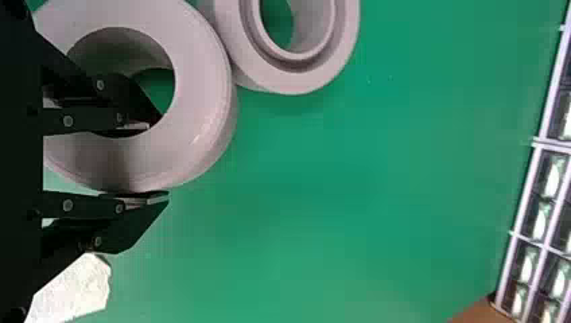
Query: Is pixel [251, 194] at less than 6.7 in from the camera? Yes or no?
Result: no
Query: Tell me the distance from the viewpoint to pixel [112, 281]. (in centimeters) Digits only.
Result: 20.3
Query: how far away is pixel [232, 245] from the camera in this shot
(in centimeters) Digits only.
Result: 24.2
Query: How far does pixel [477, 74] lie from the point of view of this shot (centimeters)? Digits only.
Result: 34.6
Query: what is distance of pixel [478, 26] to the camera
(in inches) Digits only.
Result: 12.7
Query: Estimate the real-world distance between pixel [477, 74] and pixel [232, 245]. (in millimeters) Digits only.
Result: 342
